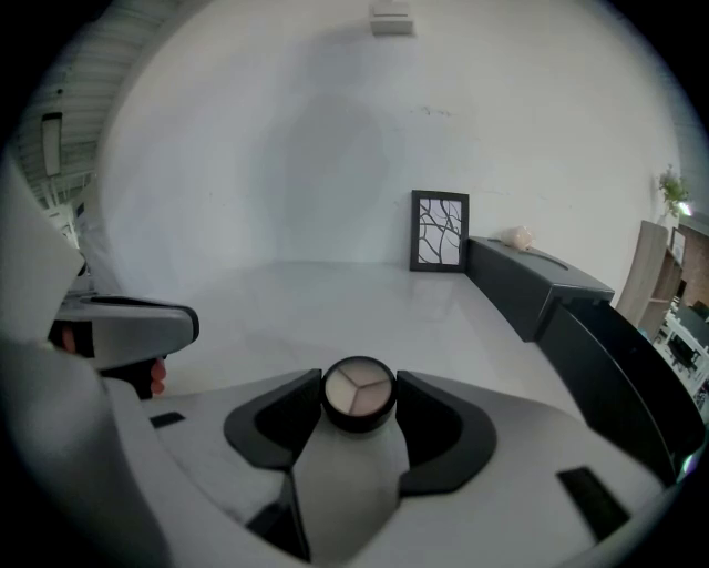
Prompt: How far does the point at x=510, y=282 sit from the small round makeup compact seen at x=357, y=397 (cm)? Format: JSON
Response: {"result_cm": 21}

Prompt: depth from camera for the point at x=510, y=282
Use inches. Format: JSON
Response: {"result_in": 6}

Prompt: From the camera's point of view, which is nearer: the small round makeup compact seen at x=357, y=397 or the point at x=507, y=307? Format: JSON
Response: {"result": "small round makeup compact seen at x=357, y=397"}

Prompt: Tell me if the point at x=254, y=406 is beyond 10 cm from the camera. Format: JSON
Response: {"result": false}

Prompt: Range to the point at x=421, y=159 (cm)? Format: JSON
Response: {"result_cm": 25}

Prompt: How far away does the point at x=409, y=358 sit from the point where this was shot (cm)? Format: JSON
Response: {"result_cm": 13}

